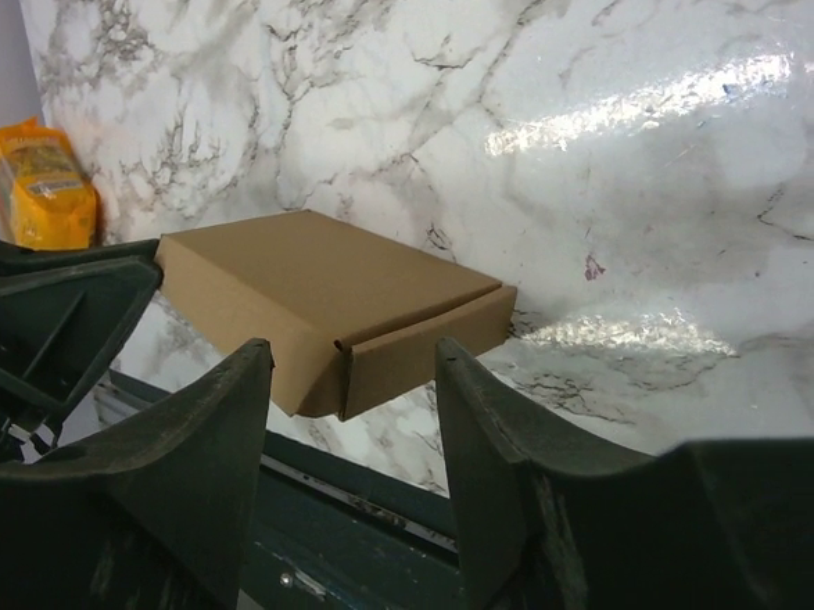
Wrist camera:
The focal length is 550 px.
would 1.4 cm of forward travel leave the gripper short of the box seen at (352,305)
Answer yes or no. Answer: yes
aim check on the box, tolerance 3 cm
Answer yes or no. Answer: yes
